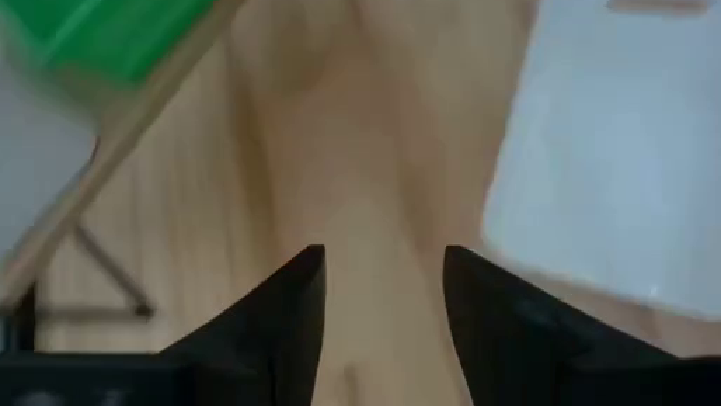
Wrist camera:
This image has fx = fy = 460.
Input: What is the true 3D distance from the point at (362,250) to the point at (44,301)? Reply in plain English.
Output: The distance is about 331 mm.
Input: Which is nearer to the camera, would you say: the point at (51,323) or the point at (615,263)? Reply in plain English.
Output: The point at (615,263), it seems.
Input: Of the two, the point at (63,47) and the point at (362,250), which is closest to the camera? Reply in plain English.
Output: That would be the point at (63,47).
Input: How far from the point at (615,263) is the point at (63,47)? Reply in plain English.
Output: I'd say 362 mm.
